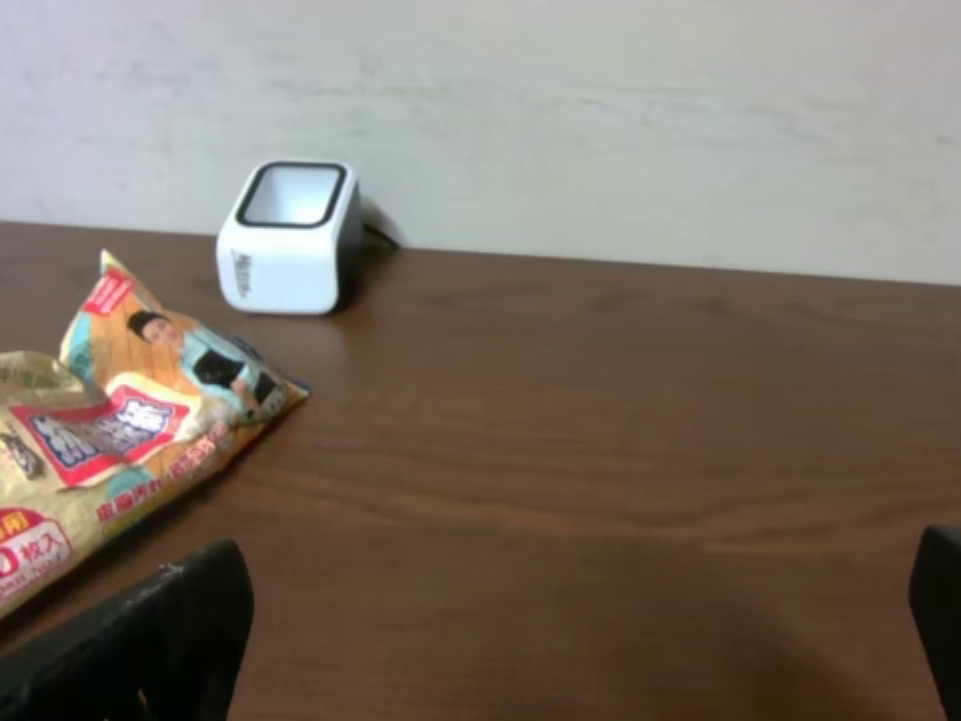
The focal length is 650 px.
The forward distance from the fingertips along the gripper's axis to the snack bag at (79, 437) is 18.2 cm.
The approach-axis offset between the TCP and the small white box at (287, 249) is 37.9 cm.
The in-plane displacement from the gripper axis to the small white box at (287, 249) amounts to 20.4 cm to the left and 5.0 cm down.
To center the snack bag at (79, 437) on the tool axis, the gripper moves 22.8 cm to the left and 8.6 cm down.
